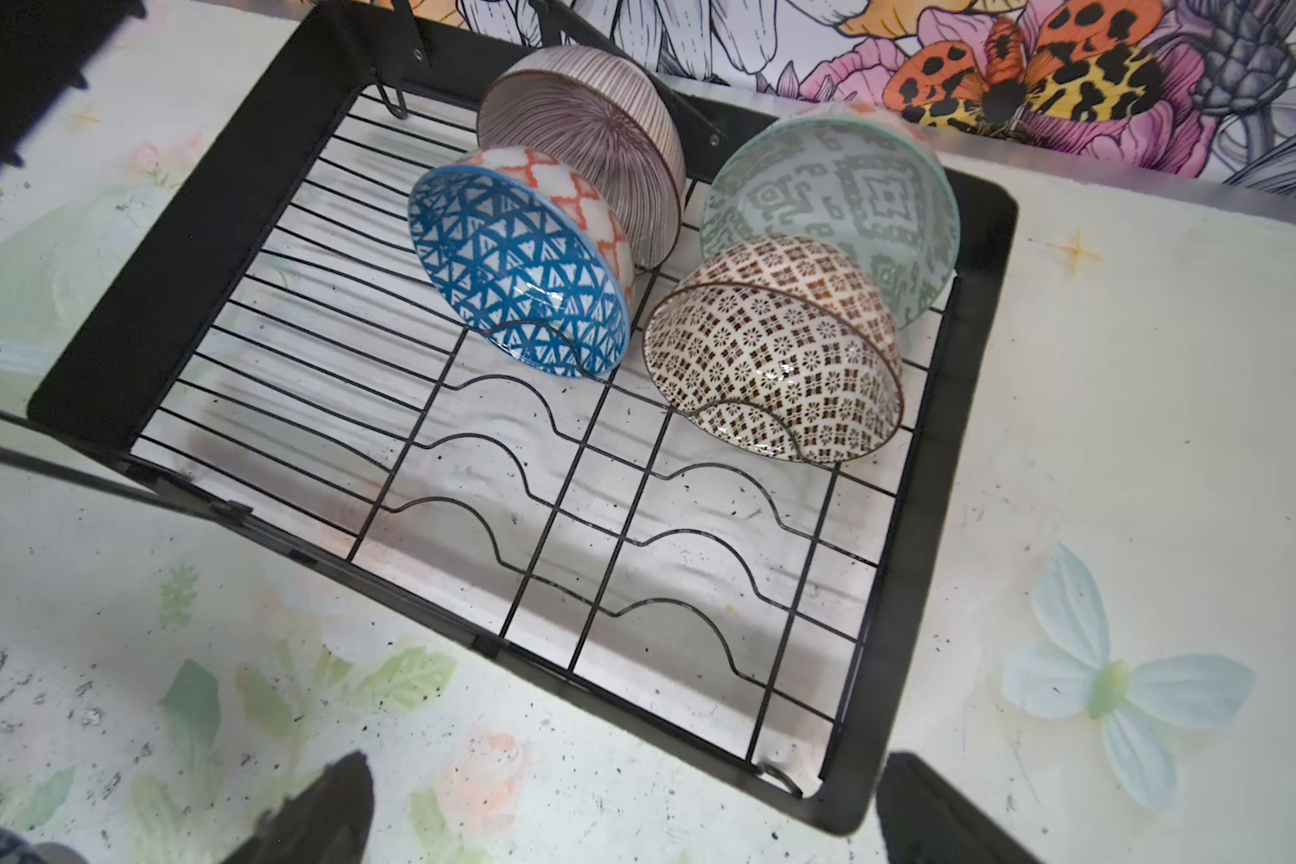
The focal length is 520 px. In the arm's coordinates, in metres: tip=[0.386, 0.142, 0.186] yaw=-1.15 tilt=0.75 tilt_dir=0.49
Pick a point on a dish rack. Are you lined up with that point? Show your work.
Dish rack: at (695, 584)
Going straight down, the gripper lands at: (643, 695)
Offset right in the image ≈ 0.029 m
Offset up in the image ≈ 0.052 m
Image right, in the arm's axes = (cos(yaw), sin(yaw)) = (cos(-1.15), sin(-1.15)) = (0.408, -0.913)
Image up, in the arm's axes = (-sin(yaw), cos(yaw)) = (0.913, 0.408)
Move = offset right × image right + offset up × image up = 0.029 × (0.408, -0.913) + 0.052 × (0.913, 0.408) = (0.059, -0.005) m
Goal = tip + move = (0.386, 0.142) + (0.059, -0.005) = (0.445, 0.137) m
Length of the move = √(0.059² + (-0.005)²) = 0.059 m
Lined up (within 0.02 m)? 0.059 ≥ 0.02, so no
